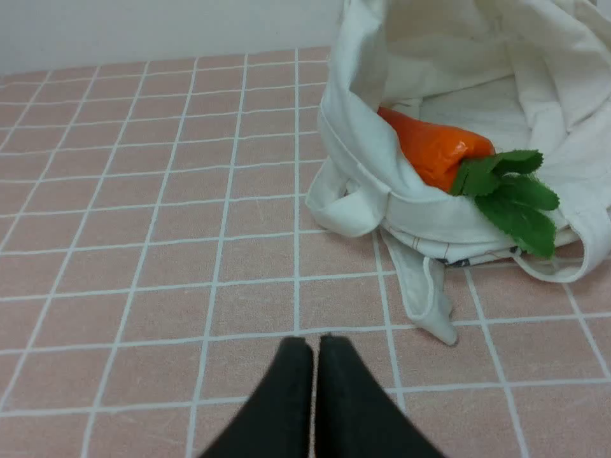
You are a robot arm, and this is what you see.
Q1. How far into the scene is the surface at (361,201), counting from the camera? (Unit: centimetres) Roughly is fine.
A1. 30 cm.

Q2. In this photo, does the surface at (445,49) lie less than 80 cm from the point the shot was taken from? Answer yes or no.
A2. Yes.

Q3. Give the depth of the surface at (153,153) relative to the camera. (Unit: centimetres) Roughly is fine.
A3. 43 cm.

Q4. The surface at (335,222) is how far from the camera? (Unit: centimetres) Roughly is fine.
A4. 32 cm.

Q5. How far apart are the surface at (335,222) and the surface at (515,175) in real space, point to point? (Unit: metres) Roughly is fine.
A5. 0.10 m.

